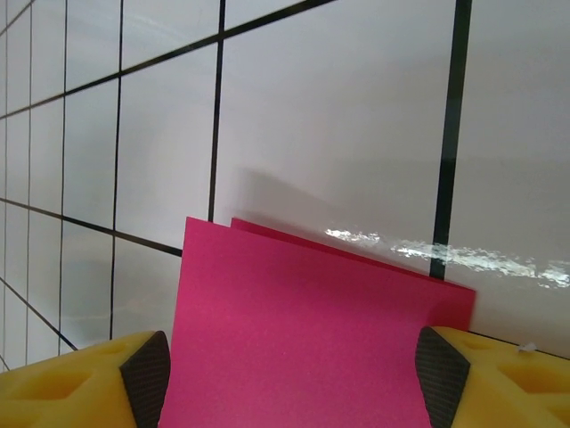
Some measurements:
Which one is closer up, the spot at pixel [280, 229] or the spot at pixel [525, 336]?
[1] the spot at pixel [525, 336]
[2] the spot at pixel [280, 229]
1
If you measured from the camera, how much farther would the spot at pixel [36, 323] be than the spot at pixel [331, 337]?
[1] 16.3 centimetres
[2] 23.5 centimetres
2
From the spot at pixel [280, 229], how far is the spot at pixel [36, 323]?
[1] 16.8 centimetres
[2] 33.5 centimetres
2
